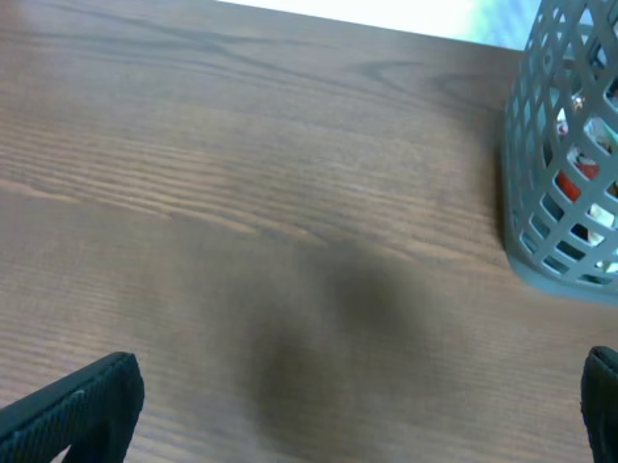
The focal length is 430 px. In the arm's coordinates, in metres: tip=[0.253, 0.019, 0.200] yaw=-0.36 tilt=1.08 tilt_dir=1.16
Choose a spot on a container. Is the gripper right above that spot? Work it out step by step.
Container: pixel (614, 274)
Going straight down, the gripper lands: below the picture
Error right in the picture ≈ 0.202 m
Error up in the picture ≈ 0.117 m
Picture right, in the arm's axes = (cos(yaw), sin(yaw)) = (cos(-0.36), sin(-0.36)) = (0.936, -0.352)
Picture up, in the arm's axes = (-sin(yaw), cos(yaw)) = (0.352, 0.936)
Move = error right * picture right + error up * picture up = 0.202 * (0.936, -0.352) + 0.117 * (0.352, 0.936) = (0.230, 0.038) m
New position = tip + move = (0.253, 0.019) + (0.230, 0.038) = (0.483, 0.057) m
Distance to move = sqrt(0.230^2 + 0.038^2) = 0.233 m
Lined up (within 0.02 m)? 0.233 >= 0.02, so no
